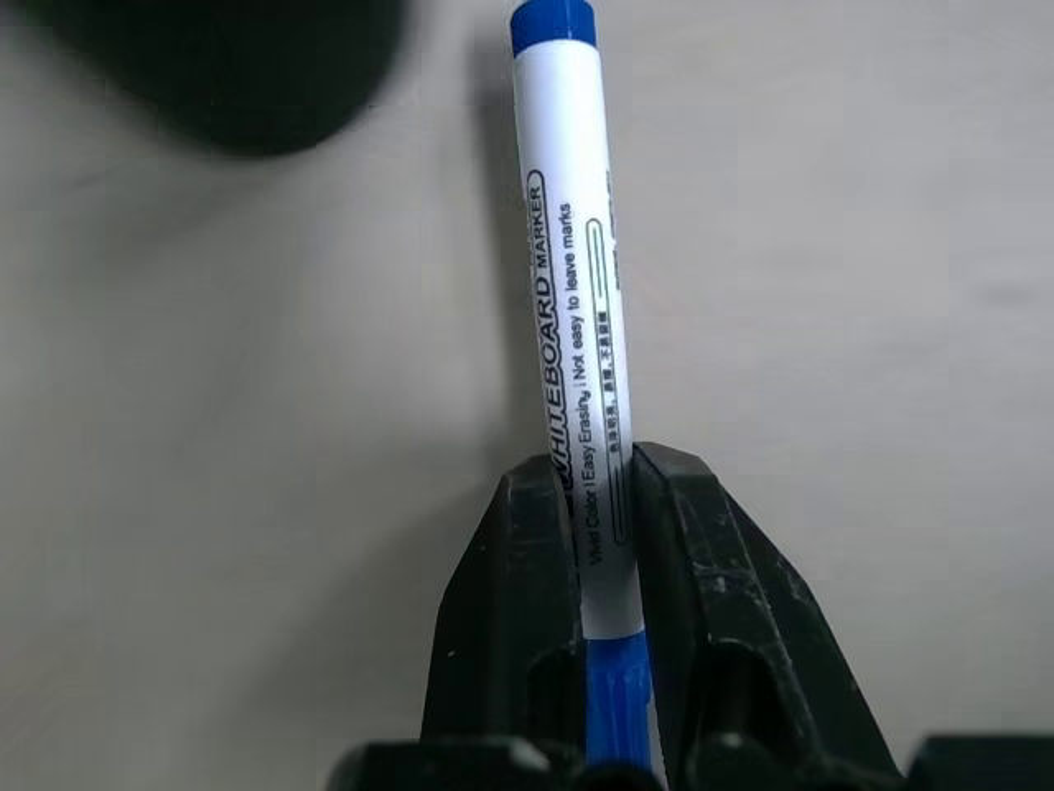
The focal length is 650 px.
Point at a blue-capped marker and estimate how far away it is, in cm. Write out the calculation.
Location: (562, 124)
Edges: (543, 387), (627, 379)
Size in the image = sqrt((627 - 543)^2 + (387 - 379)^2) = 84 px
Physical size ≈ 1.2 cm
Depth = focal length * physical size / size in the image = 650 * 1.2 / 84 = 9.3 cm
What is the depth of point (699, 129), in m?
0.111
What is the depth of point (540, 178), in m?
0.092
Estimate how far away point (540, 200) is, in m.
0.093
